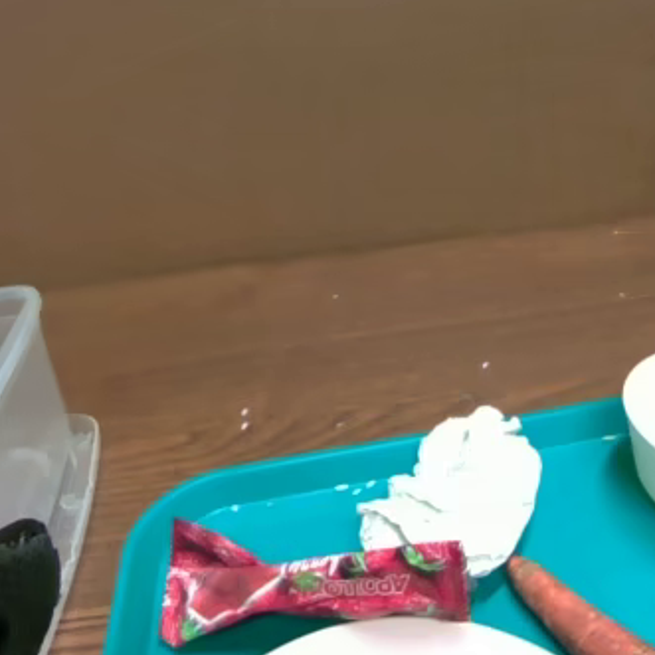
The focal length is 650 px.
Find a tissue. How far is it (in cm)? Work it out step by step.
Pixel: (464, 501)
Endpoints: (418, 461), (512, 552)
Span in pixels = sqrt((512 - 418)^2 + (552 - 461)^2) = 131 px
Physical span: about 6.0 cm
Depth = focal length * physical span / span in pixels = 650 * 6.0 / 131 = 29.8 cm
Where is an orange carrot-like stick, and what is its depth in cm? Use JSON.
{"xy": [568, 614], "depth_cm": 25.4}
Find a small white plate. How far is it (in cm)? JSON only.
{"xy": [388, 650], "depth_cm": 24.6}
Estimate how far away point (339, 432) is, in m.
0.380
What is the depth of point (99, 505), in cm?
34.8
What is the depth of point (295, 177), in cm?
58.6
